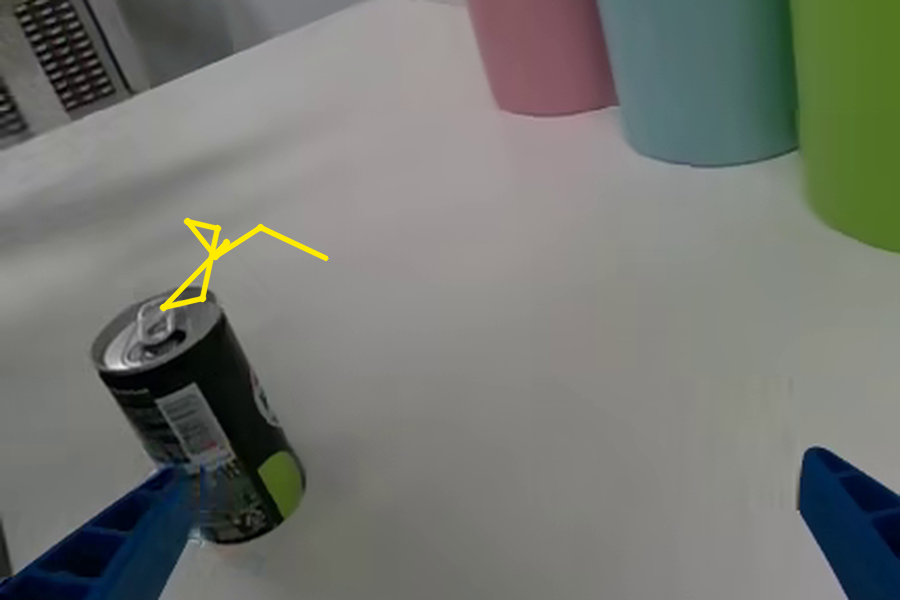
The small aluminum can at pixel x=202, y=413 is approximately 0.050 m in width.
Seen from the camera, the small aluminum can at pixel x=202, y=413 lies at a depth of 0.319 m.
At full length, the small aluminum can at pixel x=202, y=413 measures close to 0.113 m.
